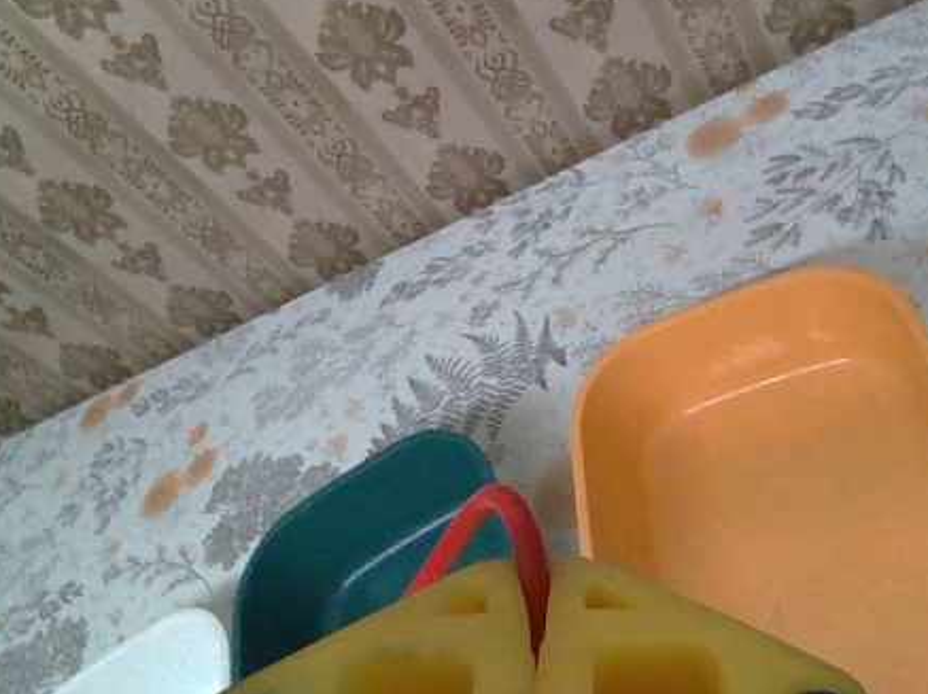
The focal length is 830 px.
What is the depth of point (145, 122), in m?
0.605
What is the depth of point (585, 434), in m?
0.397
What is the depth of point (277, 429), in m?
0.621
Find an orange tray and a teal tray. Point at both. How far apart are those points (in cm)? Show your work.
Orange tray: at (784, 465), depth ~ 39.9 cm
Teal tray: at (351, 546), depth ~ 47.8 cm
Offset across the image ~ 23.4 cm
Depth offset = 47.8 - 39.9 = 7.9 cm
Straight-line distance = sqrt(offset across the image**2 + depth offset**2) = sqrt(23.4**2 + 7.9**2) = 24.7 cm
